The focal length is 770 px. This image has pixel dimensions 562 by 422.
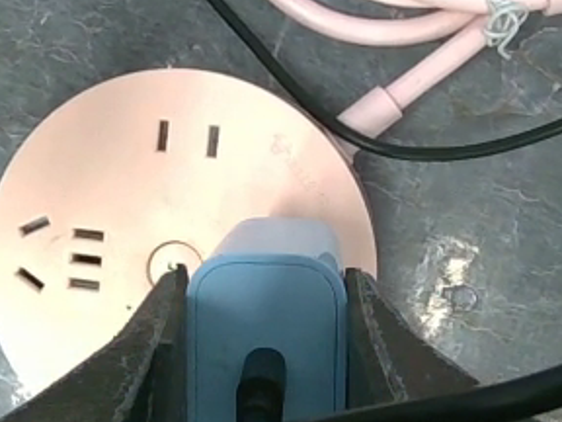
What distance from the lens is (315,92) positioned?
0.696 ft

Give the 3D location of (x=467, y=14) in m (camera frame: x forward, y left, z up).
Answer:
(0.197, -0.049, 0.051)

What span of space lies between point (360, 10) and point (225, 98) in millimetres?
51

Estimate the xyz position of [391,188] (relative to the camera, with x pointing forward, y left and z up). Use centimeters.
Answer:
(21.3, -3.1, 0.6)

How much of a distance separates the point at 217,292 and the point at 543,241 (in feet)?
0.381

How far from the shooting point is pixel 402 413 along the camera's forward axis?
0.266 ft

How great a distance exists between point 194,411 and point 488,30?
0.124 meters

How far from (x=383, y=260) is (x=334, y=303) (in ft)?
0.296

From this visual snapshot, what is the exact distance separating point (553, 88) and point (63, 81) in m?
0.137

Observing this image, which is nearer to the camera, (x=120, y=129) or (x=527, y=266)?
(x=120, y=129)

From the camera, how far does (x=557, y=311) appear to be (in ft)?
0.696

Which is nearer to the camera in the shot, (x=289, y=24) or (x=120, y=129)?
(x=120, y=129)

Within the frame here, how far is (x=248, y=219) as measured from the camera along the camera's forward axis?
17.2 centimetres

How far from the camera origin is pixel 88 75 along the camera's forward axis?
0.217 metres

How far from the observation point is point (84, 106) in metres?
0.189

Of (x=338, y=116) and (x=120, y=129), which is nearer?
(x=120, y=129)

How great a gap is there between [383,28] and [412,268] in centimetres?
6.7

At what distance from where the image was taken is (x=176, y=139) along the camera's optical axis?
7.39 inches

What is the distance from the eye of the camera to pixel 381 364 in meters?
0.098

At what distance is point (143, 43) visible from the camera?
215mm

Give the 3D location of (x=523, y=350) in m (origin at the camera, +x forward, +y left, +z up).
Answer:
(0.214, -0.068, -0.039)
